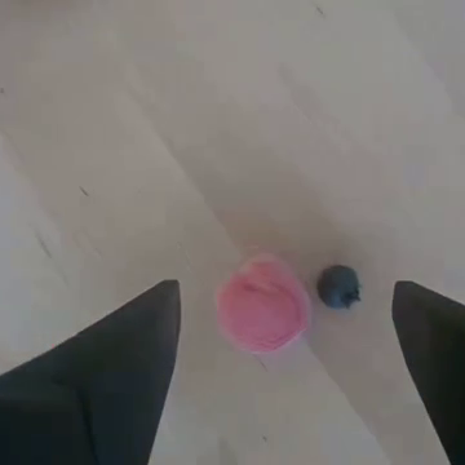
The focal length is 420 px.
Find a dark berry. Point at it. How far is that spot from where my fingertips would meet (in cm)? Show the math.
Where the fingertips would meet: pixel (297, 302), depth ≈ 10.9 cm
Dark berry: pixel (337, 286), depth ≈ 14.2 cm
Ahead = object depth − fingertip depth = 14.2 − 10.9 = 3.3 cm
Right of the fingertips ≈ 1.7 cm
Down from the fingertips ≈ 0.0 cm
Distance = √(ahead² + right² + down²) = √(3.3² + 1.7² + 0.0²) = 3.7 cm
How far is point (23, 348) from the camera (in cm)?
14.8
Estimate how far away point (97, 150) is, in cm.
14.5
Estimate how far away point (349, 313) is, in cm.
14.6
